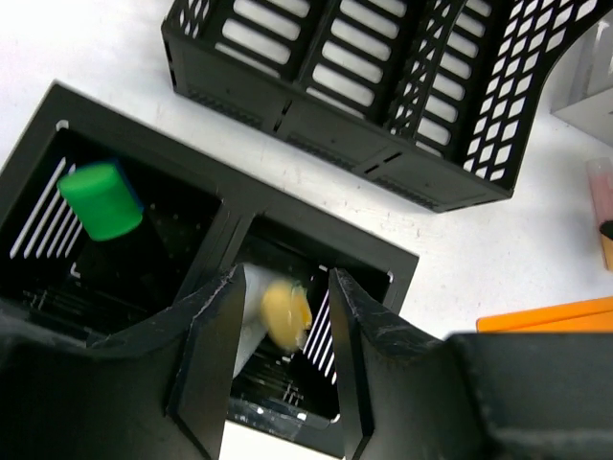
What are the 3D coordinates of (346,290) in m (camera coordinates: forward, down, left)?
(0.114, 0.017, -0.014)

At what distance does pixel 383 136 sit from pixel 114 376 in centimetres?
22.7

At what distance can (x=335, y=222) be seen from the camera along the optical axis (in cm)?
18.4

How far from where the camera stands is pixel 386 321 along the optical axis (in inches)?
3.55

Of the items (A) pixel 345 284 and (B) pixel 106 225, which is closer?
(A) pixel 345 284

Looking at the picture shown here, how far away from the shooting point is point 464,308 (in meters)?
0.34

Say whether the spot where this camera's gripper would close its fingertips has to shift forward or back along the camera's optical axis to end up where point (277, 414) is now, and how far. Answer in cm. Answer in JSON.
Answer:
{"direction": "forward", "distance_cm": 2.2}

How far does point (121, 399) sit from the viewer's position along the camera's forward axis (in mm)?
52

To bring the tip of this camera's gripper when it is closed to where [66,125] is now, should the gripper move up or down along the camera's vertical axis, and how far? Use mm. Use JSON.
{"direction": "up", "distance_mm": 63}

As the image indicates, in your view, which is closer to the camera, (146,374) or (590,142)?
(146,374)

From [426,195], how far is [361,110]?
94mm

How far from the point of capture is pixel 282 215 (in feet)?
0.59

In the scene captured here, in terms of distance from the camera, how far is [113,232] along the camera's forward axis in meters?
0.18

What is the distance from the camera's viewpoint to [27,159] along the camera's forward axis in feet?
0.51

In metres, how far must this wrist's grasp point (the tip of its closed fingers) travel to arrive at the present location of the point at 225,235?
0.04

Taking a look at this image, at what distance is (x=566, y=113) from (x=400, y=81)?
18.8cm

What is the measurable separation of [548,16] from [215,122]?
27.8cm

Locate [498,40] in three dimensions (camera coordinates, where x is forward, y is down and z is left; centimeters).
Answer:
(35.3, -18.3, -18.9)

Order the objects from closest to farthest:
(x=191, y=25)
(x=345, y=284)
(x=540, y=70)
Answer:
1. (x=345, y=284)
2. (x=191, y=25)
3. (x=540, y=70)

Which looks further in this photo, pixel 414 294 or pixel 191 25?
pixel 414 294

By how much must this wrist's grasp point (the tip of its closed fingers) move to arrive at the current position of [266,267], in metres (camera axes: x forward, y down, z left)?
(0.134, 0.009, 0.019)

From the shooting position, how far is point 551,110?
1.253ft

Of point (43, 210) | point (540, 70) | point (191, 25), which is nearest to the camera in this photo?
point (43, 210)

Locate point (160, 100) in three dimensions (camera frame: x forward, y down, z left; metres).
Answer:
(0.295, -0.105, 0.110)

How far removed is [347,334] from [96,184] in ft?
0.46

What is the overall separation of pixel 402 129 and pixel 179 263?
188 millimetres

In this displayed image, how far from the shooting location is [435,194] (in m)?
0.30
